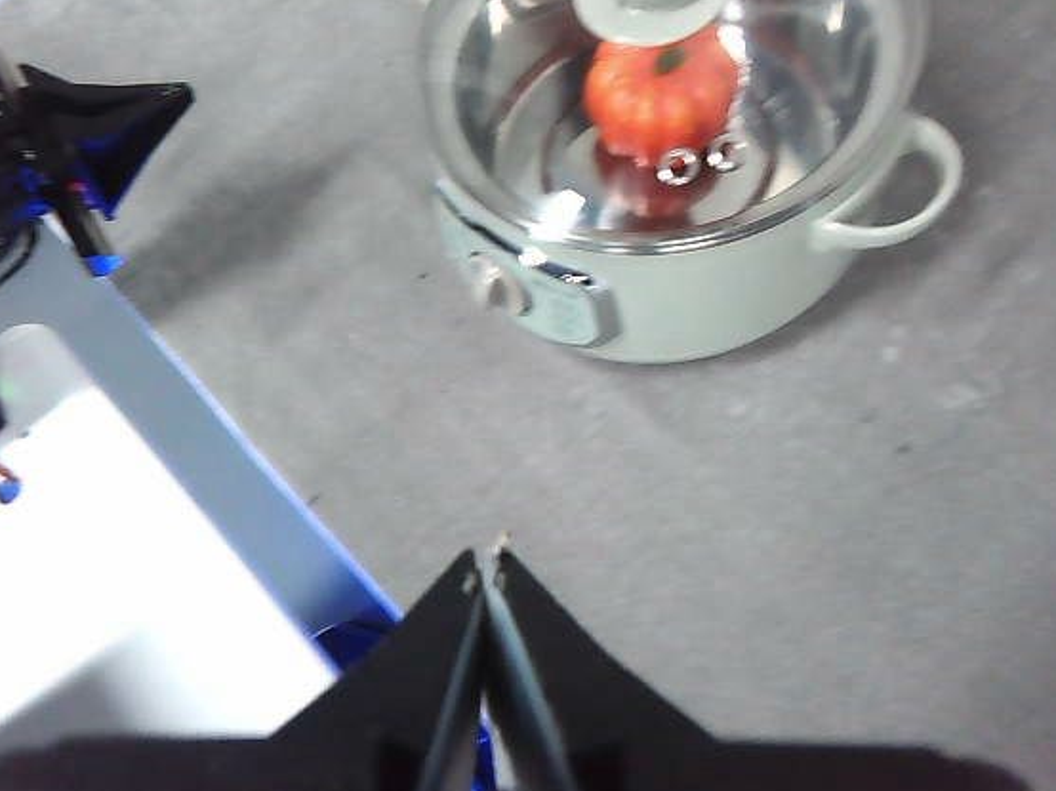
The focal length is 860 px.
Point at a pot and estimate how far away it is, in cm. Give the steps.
Position in the image: (679, 296)
Opposite edges: (437, 157), (963, 157)
Size in the image = 963 − 437 = 526 px
Physical size ≈ 24.0 cm
Distance = focal length × physical size / size in the image = 860 × 24.0 / 526 = 39.2 cm
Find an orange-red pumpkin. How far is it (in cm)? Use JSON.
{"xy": [664, 94], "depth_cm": 45.2}
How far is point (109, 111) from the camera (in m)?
0.472
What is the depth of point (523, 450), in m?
0.500
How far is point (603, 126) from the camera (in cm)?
48.4
